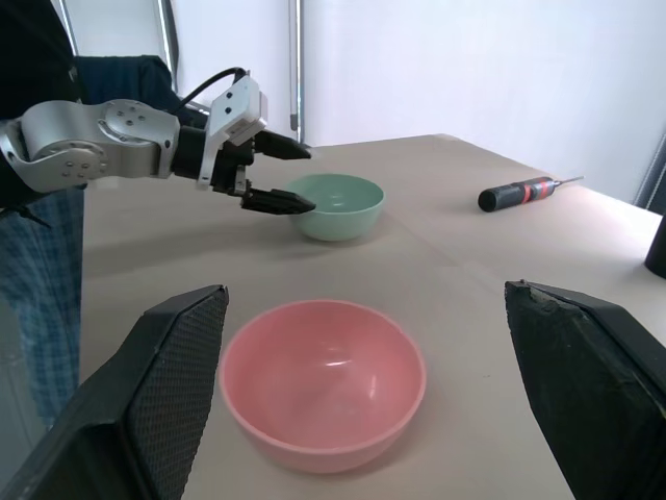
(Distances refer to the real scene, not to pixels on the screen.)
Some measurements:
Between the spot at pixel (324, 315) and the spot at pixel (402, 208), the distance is 12 inches.
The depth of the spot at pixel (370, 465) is 10 inches.
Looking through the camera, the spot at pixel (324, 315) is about 12 inches away.
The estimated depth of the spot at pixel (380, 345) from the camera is 12 inches.
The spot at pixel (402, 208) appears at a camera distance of 23 inches.
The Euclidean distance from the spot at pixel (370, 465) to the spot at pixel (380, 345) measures 3 inches.
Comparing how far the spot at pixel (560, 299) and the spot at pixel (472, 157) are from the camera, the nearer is the spot at pixel (560, 299).
